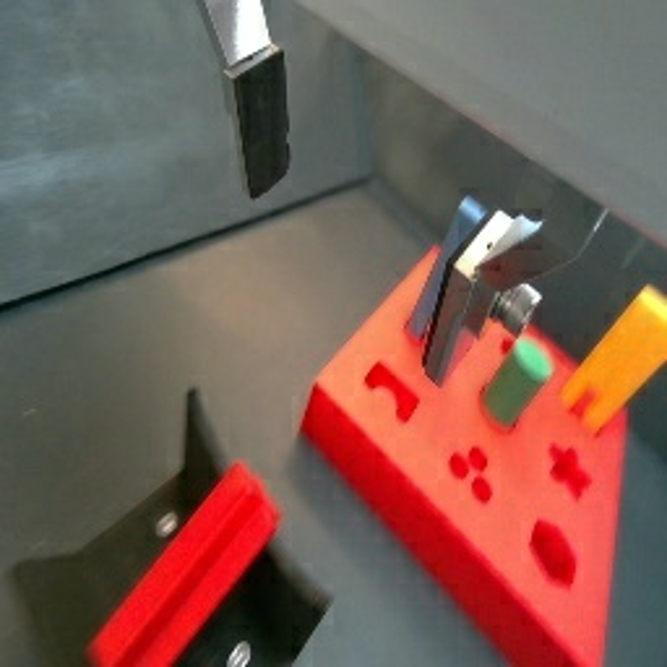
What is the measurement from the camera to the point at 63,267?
33.8 centimetres

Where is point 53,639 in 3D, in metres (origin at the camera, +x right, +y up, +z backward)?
(-0.130, -0.110, -0.192)

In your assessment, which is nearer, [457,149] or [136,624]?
[136,624]

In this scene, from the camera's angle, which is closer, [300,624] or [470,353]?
[300,624]

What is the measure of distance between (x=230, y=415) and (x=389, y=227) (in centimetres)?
32.0

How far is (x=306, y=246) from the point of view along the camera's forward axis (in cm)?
47.6

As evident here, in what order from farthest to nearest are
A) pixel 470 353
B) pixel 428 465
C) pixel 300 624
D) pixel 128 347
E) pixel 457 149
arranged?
pixel 457 149, pixel 470 353, pixel 128 347, pixel 428 465, pixel 300 624

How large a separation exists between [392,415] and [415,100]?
386 mm

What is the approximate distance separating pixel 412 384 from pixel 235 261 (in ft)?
0.684

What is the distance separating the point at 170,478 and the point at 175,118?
27.2 cm

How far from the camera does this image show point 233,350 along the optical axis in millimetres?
363

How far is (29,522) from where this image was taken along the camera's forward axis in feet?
0.805

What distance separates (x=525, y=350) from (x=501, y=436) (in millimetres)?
57

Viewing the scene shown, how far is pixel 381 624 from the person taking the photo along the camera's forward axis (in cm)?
27.5

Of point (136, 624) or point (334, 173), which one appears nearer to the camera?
point (136, 624)

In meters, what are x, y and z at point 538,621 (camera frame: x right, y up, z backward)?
(0.136, -0.139, -0.258)

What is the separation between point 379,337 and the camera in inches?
13.90

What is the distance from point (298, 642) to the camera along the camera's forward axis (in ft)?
0.758

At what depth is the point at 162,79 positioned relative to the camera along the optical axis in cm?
40.0

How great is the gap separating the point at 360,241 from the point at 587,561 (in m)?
0.341

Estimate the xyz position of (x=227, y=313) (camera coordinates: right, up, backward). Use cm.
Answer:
(-9.2, 1.4, -38.4)

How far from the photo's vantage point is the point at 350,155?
1.905ft

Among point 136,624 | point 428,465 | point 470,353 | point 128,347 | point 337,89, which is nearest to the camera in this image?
point 136,624
